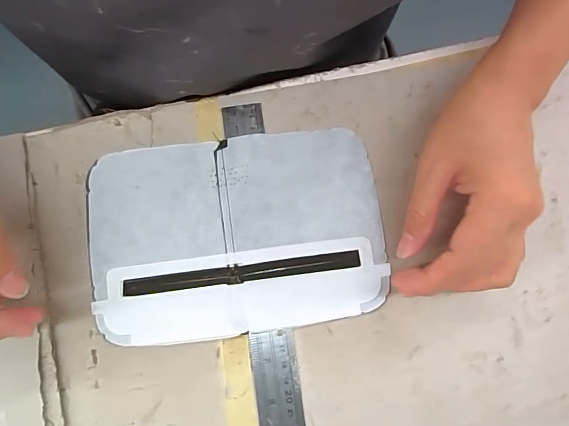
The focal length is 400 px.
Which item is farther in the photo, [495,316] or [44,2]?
[495,316]

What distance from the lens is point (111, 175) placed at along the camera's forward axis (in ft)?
0.910

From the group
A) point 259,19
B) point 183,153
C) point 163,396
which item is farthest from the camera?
point 183,153

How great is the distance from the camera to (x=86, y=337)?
26.0 centimetres

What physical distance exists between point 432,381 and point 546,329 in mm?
86

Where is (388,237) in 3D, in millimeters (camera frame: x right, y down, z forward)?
(72, 17, 276)

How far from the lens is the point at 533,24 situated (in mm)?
227

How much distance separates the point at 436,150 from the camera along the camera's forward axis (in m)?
0.235

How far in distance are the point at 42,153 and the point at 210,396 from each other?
0.203 metres

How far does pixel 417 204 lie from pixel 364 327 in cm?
8.9

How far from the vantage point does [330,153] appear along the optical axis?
286 millimetres

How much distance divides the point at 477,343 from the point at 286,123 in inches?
7.85

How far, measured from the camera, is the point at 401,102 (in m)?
0.292

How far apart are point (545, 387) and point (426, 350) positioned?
0.080 meters

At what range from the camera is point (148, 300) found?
0.862 ft

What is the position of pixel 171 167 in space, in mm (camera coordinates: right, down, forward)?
(-80, -32, 280)

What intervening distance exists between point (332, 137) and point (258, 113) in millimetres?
57

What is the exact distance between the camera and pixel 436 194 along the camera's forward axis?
23.4cm

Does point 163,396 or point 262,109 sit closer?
point 163,396

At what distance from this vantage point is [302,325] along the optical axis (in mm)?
265

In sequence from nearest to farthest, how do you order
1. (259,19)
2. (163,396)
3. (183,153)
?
(259,19), (163,396), (183,153)

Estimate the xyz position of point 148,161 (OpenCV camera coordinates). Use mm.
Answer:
(-95, -36, 280)
